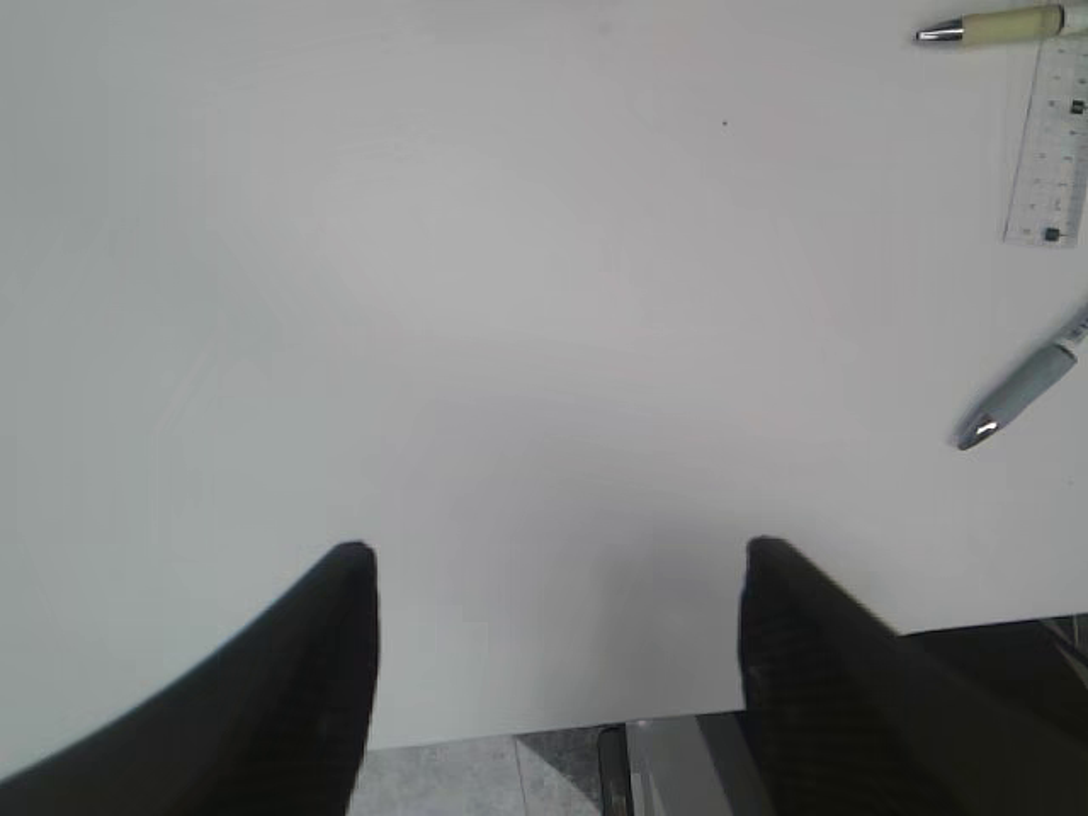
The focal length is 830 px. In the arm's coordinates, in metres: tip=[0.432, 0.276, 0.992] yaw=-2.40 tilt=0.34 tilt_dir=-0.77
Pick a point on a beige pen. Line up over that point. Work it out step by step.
Beige pen: pixel (976, 34)
Spot straight below the gripper: (562, 443)
Gap right in the picture ≈ 0.161 m
Gap up in the picture ≈ 0.166 m
Picture right, in the arm's axes = (cos(yaw), sin(yaw)) = (cos(-2.40), sin(-2.40)) = (-0.737, -0.675)
Picture up, in the arm's axes = (-sin(yaw), cos(yaw)) = (0.675, -0.737)
Move = gap right · picture right + gap up · picture up = 0.161 · (-0.737, -0.675) + 0.166 · (0.675, -0.737) = (-0.007, -0.231) m
New position = tip + move = (0.432, 0.276) + (-0.007, -0.231) = (0.425, 0.045) m
Length of the move = √((-0.007)² + (-0.231)²) = 0.231 m
Already lined up (within 0.02 m)? 0.231 ≥ 0.02, so no
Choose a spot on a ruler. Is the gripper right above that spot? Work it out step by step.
Ruler: pixel (1051, 170)
Spot straight below the gripper: (562, 443)
Gap right in the picture ≈ 0.196 m
Gap up in the picture ≈ 0.113 m
Picture right, in the arm's axes = (cos(yaw), sin(yaw)) = (cos(-2.40), sin(-2.40)) = (-0.737, -0.675)
Picture up, in the arm's axes = (-sin(yaw), cos(yaw)) = (0.675, -0.737)
Move = gap right · picture right + gap up · picture up = 0.196 · (-0.737, -0.675) + 0.113 · (0.675, -0.737) = (-0.068, -0.216) m
New position = tip + move = (0.432, 0.276) + (-0.068, -0.216) = (0.364, 0.060) m
Length of the move = √((-0.068)² + (-0.216)²) = 0.226 m
Lined up (within 0.02 m)? 0.226 ≥ 0.02, so no
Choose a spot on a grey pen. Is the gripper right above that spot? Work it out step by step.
Grey pen: pixel (1056, 357)
Spot straight below the gripper: (562, 443)
Gap right in the picture ≈ 0.196 m
Gap up in the picture ≈ 0.038 m
Picture right, in the arm's axes = (cos(yaw), sin(yaw)) = (cos(-2.40), sin(-2.40)) = (-0.737, -0.675)
Picture up, in the arm's axes = (-sin(yaw), cos(yaw)) = (0.675, -0.737)
Move = gap right · picture right + gap up · picture up = 0.196 · (-0.737, -0.675) + 0.038 · (0.675, -0.737) = (-0.119, -0.160) m
New position = tip + move = (0.432, 0.276) + (-0.119, -0.160) = (0.313, 0.116) m
Length of the move = √((-0.119)² + (-0.160)²) = 0.199 m
Lined up (within 0.02 m)? 0.199 ≥ 0.02, so no
